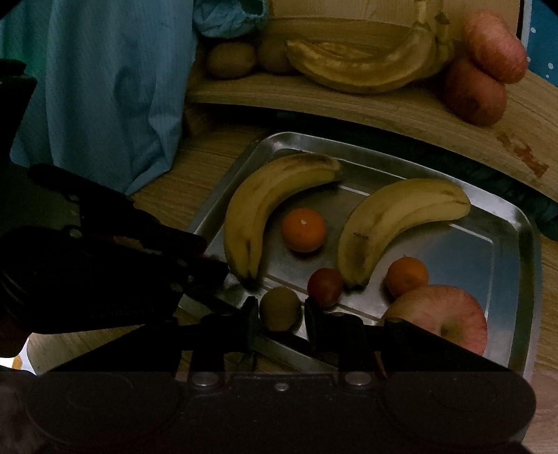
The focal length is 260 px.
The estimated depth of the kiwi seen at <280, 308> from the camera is 14cm.
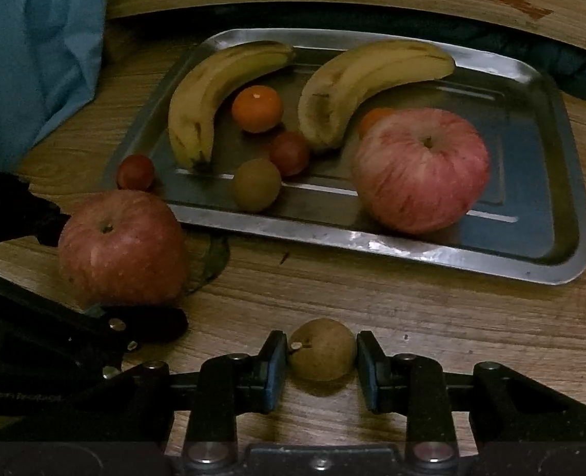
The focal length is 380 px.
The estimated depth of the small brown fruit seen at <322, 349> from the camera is 13cm.
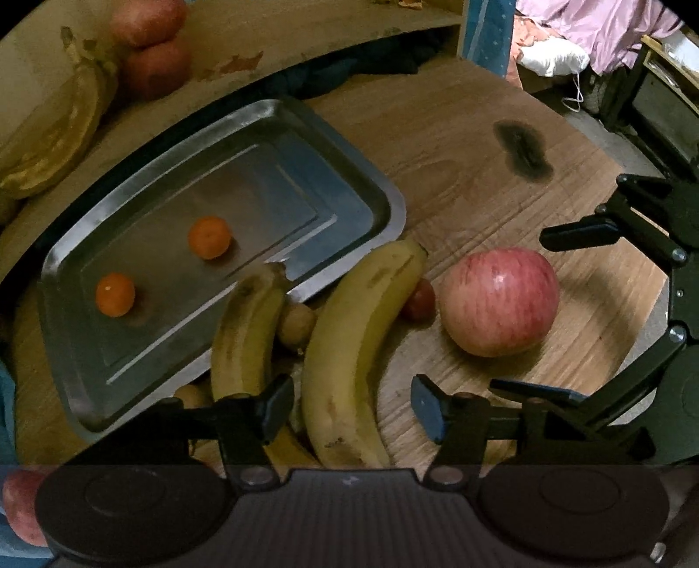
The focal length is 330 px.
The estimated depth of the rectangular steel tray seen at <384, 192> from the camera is 22cm.
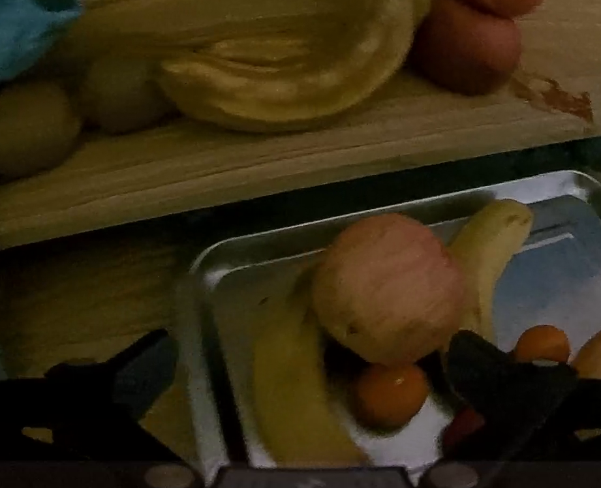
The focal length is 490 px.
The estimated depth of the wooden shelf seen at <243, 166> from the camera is 24cm.
